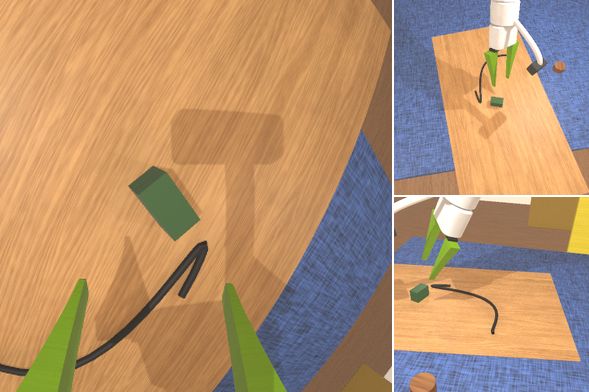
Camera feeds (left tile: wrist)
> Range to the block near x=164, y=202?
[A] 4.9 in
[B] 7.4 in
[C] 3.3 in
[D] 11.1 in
B
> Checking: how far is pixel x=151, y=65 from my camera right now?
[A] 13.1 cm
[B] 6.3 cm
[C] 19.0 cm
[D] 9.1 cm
C
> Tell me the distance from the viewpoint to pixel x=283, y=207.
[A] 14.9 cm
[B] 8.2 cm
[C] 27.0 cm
C
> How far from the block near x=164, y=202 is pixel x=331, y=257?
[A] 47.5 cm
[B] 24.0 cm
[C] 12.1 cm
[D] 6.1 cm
B
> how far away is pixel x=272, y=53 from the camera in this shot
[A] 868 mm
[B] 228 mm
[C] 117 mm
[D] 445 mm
B
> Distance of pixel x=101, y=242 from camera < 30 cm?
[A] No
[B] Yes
B
